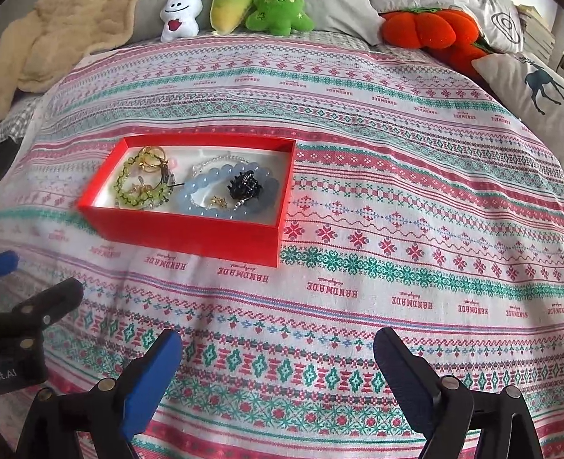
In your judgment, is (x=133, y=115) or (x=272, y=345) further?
(x=133, y=115)

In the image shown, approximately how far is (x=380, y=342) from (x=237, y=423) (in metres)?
0.11

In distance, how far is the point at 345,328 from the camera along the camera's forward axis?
6.89 inches

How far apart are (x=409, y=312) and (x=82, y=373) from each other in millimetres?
278

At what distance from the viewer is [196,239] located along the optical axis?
0.18 meters

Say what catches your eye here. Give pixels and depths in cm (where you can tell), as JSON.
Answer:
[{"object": "blue bracelet", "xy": [211, 212]}, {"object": "black clip", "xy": [242, 188], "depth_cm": 19.2}]

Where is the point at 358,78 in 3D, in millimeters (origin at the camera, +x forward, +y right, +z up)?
(350, 124, 251)

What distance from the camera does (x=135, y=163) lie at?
7.96 inches

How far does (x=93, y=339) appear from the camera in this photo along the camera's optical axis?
0.513 ft

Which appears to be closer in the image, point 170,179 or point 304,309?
point 304,309

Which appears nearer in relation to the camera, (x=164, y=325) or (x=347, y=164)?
(x=164, y=325)

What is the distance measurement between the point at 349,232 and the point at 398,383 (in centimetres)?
15.4

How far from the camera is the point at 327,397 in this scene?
145 mm

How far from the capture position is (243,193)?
191 mm

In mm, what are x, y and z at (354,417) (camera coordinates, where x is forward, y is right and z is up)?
(134, 51, -127)

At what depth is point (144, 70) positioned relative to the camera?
0.38 m

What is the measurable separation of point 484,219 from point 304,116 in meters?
0.26

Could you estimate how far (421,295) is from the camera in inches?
7.41
